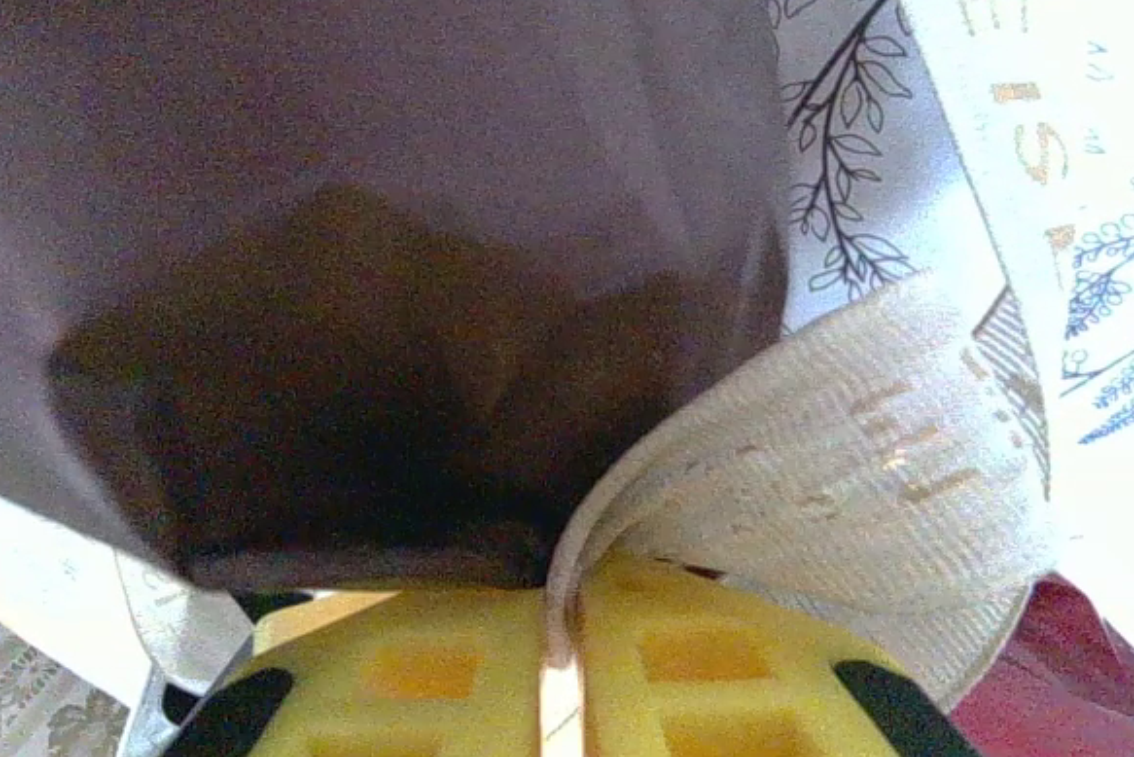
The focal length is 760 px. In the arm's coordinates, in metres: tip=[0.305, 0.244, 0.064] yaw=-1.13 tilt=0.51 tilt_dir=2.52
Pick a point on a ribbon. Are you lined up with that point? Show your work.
Ribbon: pixel (839, 450)
Spot straight below the gripper: (689, 330)
Error right in the image ≈ 0.026 m
Error up in the image ≈ 0.024 m (as if seen from straight overhead; perspective puts the point's pixel below the landing spot)
Image right, in the arm's axes = (cos(yaw), sin(yaw)) = (cos(-1.13), sin(-1.13)) = (0.427, -0.904)
Image up, in the arm's axes = (-sin(yaw), cos(yaw)) = (0.904, 0.427)
Move = error right · image right + error up · image up = 0.026 · (0.427, -0.904) + 0.024 · (0.904, 0.427) = (0.033, -0.013) m
Target = tip + move = (0.305, 0.244) + (0.033, -0.013) = (0.338, 0.231) m
Length of the move = √(0.033² + (-0.013)²) = 0.035 m
Lined up (within 0.02 m)? 0.035 ≥ 0.02, so no
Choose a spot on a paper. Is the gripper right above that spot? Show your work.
Paper: pixel (353, 117)
Spot straight below the gripper: (689, 330)
Error right in the image ≈ -0.029 m
Error up in the image ≈ 0.050 m
Image right, in the arm's axes = (cos(yaw), sin(yaw)) = (cos(-1.13), sin(-1.13)) = (0.427, -0.904)
Image up, in the arm's axes = (-sin(yaw), cos(yaw)) = (0.904, 0.427)
Move = error right · image right + error up · image up = -0.029 · (0.427, -0.904) + 0.050 · (0.904, 0.427) = (0.033, 0.048) m
Target = tip + move = (0.305, 0.244) + (0.033, 0.048) = (0.338, 0.292) m
Length of the move = √(0.033² + 0.048²) = 0.058 m
Lined up (within 0.02 m)? 0.058 ≥ 0.02, so no
